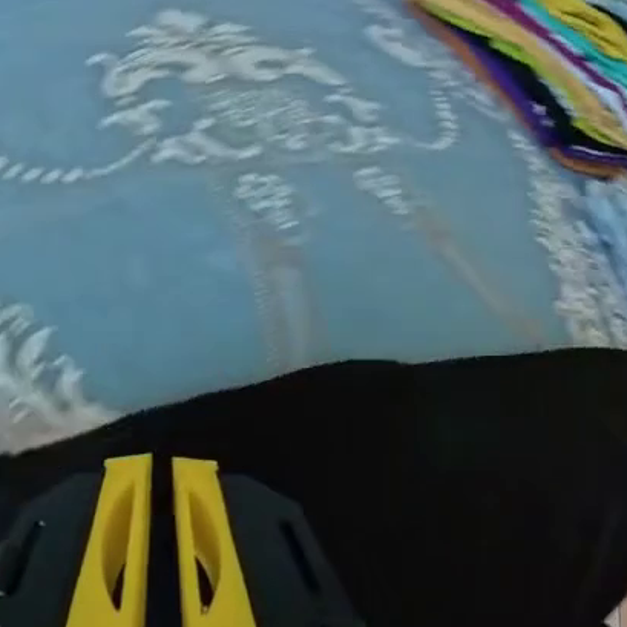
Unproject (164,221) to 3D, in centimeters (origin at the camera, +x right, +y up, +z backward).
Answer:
(-9.1, 6.3, -27.6)

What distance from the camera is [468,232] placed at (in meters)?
0.402

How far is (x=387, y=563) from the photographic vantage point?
20.5cm

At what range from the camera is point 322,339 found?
278 mm

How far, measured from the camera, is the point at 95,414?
7.85 inches

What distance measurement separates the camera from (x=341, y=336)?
0.285 meters

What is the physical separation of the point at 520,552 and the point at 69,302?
1.068ft

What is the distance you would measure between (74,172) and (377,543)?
30.3 cm

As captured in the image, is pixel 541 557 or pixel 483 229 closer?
pixel 541 557

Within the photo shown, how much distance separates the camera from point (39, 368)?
19.9 cm

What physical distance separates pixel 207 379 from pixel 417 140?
1.139ft

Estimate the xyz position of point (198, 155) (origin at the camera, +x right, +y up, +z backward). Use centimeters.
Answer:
(-7.6, 12.1, -31.9)

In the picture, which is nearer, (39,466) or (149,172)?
(39,466)

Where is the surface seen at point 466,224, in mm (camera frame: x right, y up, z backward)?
(142, 87, -407)

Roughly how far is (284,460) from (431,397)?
0.377ft

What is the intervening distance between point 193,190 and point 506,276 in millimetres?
275

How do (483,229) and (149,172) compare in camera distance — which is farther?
(483,229)

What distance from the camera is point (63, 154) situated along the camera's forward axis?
0.279 meters

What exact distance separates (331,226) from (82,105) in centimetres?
21.6

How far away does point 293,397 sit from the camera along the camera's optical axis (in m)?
0.237

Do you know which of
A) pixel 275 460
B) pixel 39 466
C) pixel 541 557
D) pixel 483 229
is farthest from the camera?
pixel 483 229

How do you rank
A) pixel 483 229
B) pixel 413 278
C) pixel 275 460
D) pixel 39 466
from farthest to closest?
1. pixel 483 229
2. pixel 413 278
3. pixel 275 460
4. pixel 39 466

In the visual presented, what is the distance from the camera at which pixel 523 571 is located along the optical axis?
0.246 meters
